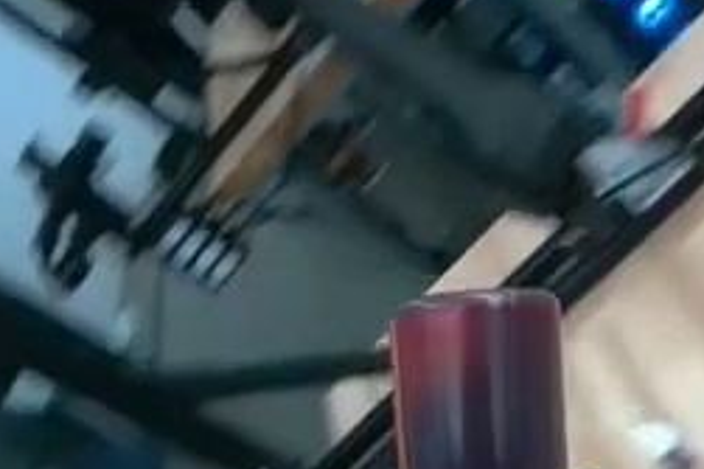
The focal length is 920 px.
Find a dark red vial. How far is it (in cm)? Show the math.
Location: (472, 338)
Edges: (395, 408), (561, 401)
Apparent size = √((561 − 395)² + (408 − 401)²) = 166 px
Real size ≈ 1.8 cm
Depth = focal length × real size / apparent size = 920 × 1.8 / 166 = 10.0 cm
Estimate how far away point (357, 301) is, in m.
2.051
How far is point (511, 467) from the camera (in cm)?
9.5
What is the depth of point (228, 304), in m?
2.058
